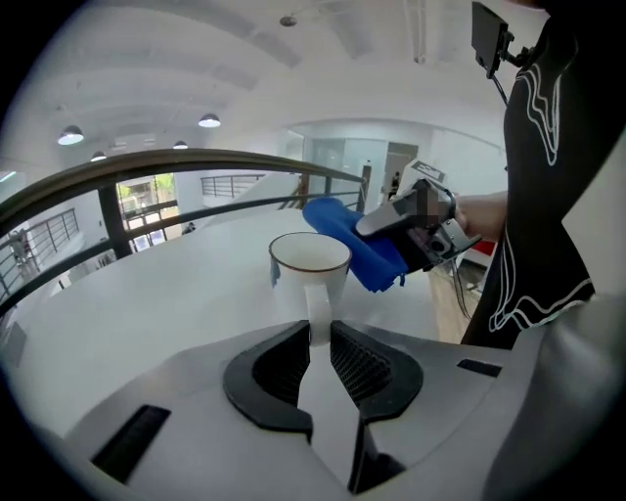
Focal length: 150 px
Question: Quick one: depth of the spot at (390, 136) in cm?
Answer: 340cm.

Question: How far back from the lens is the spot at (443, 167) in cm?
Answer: 191cm.

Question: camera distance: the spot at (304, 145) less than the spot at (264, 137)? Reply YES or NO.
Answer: NO.

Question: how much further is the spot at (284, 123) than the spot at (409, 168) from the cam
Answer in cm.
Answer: 275cm.

